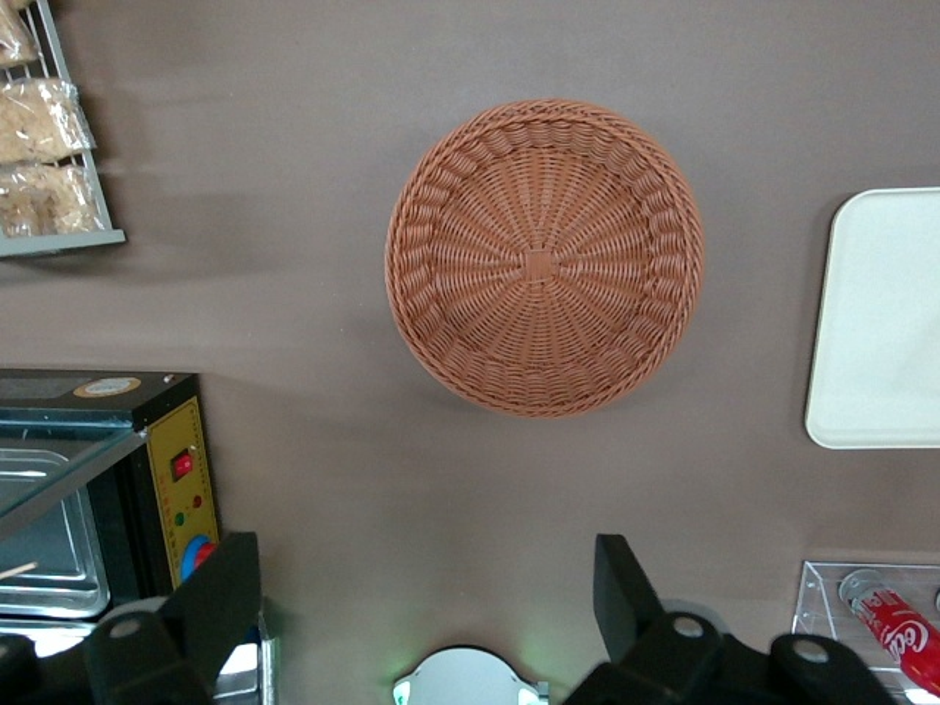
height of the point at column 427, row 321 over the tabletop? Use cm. 2.8
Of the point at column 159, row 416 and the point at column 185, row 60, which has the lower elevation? point at column 185, row 60
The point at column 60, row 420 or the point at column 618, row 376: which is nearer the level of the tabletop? point at column 618, row 376
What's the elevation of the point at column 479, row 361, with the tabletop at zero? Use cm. 2.0
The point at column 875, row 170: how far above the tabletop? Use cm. 0.0
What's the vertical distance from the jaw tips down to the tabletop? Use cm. 44.4
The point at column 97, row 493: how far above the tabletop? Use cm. 13.2
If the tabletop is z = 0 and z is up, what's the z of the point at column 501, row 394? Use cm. 4.1
